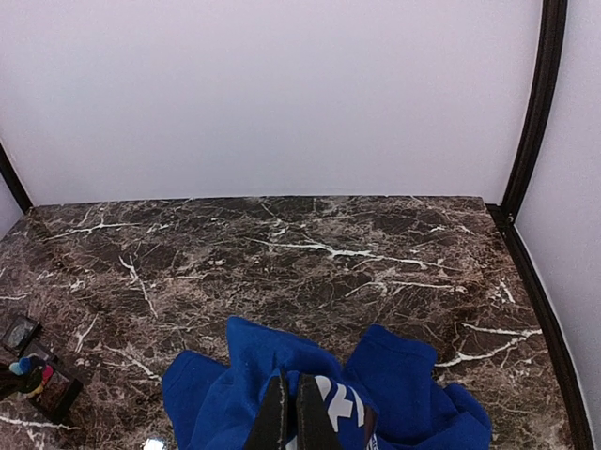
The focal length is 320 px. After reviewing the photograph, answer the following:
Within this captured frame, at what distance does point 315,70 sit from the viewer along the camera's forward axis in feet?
1.447

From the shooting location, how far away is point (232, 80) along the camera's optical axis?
0.463 metres

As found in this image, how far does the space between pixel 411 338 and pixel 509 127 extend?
38.9 centimetres

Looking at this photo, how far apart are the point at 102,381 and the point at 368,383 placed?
1.048ft

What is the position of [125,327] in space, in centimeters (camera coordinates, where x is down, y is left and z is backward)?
(14.2, 23.1, -39.0)

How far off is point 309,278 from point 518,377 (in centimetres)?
30.1

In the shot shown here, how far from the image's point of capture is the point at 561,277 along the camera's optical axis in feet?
1.167

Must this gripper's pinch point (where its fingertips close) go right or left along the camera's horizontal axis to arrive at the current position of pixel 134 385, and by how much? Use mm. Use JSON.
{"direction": "left", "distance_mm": 190}

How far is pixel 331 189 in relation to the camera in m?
0.572

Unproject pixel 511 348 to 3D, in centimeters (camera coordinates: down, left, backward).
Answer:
(14.8, -26.4, -30.6)

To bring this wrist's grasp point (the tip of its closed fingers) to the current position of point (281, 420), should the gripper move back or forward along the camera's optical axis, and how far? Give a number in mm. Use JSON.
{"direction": "back", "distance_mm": 26}

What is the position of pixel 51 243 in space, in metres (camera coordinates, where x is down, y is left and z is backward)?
(0.038, 0.517, -0.556)

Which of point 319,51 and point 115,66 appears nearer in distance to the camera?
point 319,51

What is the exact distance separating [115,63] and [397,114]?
0.485 m

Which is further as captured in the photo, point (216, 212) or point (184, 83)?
point (216, 212)

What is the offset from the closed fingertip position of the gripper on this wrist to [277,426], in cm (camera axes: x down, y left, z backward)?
(-0.5, 0.4, 2.9)

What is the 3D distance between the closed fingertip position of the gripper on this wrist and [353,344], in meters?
0.278

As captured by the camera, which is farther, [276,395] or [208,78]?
[208,78]

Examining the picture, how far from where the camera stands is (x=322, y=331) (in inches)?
14.46

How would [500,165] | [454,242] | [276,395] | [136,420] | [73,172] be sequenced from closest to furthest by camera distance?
[276,395] < [136,420] < [454,242] < [500,165] < [73,172]

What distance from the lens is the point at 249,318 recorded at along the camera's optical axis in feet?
1.285

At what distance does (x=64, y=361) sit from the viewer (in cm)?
34.4

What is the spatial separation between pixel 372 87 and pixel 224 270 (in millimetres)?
351

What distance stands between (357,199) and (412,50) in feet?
0.890

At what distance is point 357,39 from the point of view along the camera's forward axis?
1.318ft

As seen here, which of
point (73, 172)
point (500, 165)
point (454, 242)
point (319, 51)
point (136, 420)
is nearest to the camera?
point (136, 420)

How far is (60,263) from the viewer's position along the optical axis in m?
0.503
